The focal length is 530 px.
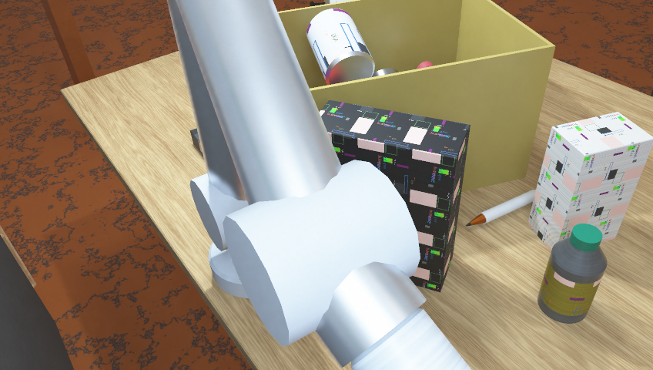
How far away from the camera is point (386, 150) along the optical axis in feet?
1.864

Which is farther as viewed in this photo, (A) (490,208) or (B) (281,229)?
(A) (490,208)

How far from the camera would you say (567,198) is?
0.653 metres

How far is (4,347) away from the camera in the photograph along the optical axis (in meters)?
0.712

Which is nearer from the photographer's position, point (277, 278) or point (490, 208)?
point (277, 278)

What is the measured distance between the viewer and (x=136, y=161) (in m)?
0.929

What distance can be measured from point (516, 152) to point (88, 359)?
1.167 metres

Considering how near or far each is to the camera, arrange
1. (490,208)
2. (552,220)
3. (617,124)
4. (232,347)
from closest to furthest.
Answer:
1. (617,124)
2. (552,220)
3. (490,208)
4. (232,347)

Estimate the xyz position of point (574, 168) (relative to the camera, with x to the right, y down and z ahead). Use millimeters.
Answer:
(291, -19, 627)

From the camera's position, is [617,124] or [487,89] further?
[487,89]

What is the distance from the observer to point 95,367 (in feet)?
4.411

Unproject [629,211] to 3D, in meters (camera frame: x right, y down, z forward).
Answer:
(0.434, 0.038, 0.764)

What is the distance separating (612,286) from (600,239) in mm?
139

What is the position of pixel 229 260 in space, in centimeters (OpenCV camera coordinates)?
(-12.5, 9.8, 68.7)

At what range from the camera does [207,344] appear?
4.521ft

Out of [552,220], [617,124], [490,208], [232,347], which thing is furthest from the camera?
[232,347]

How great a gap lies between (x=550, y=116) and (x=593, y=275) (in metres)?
0.461

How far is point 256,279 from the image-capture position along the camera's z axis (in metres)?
0.336

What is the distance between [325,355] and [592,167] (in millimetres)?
378

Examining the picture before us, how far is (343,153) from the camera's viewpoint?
1.950ft

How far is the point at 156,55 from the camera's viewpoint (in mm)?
2723

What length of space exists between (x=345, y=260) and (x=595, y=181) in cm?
44.5

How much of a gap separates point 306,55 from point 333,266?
63.3cm
